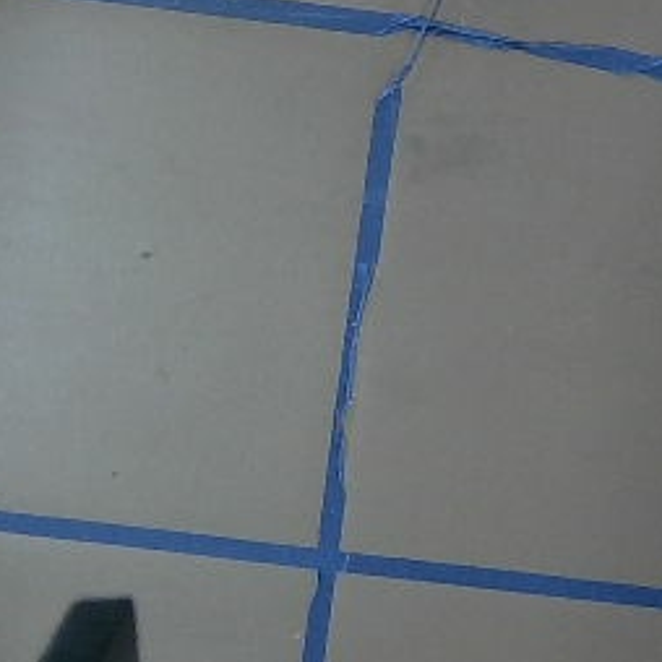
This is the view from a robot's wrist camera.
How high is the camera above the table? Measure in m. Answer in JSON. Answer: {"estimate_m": 0.496}
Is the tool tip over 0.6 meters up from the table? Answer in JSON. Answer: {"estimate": false}
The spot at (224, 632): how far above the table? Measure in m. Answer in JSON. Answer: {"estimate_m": 0.000}
